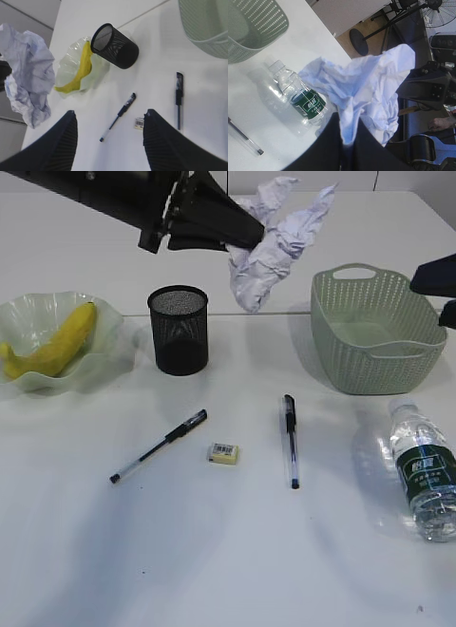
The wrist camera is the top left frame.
Question: How much does the wrist need to advance for the fingertips to be even with the pen holder seen at column 115, row 47?
(A) 201mm
(B) 121mm
(C) 72mm
(D) 334mm
Answer: (D)

Question: Is the eraser seen at column 139, row 123 right of the gripper or left of it?
(A) left
(B) right
Answer: (B)

Question: The pen holder seen at column 115, row 47 sideways from the fingers: how far?
(A) left: 23mm
(B) right: 23mm
Answer: (B)

Question: What advance is still needed to bring the fingertips level with the eraser seen at column 139, row 123?
(A) 111mm
(B) 225mm
Answer: (B)

Question: how far up or down should you move the gripper, in its own frame, to line up on the eraser seen at column 139, row 123?
(A) up: 189mm
(B) down: 189mm
Answer: (B)

